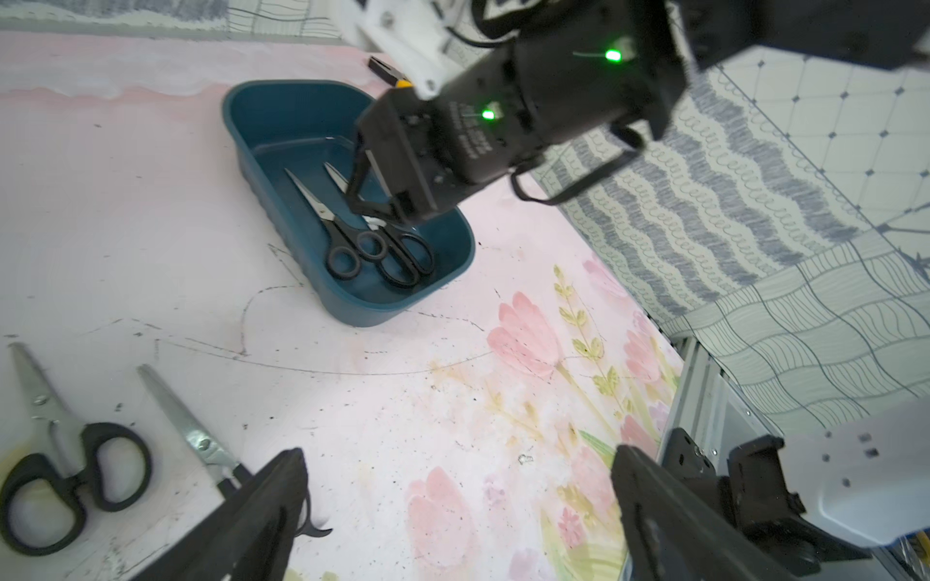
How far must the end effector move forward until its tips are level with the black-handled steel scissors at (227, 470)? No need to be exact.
About 8 centimetres.
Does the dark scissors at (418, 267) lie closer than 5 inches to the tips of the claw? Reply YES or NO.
NO.
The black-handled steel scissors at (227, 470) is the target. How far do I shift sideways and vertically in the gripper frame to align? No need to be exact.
Left by 15 centimetres, down by 12 centimetres.
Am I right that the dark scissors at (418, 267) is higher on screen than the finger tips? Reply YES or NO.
YES.
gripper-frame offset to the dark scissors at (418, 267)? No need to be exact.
Left by 4 centimetres, down by 6 centimetres, forward by 26 centimetres.
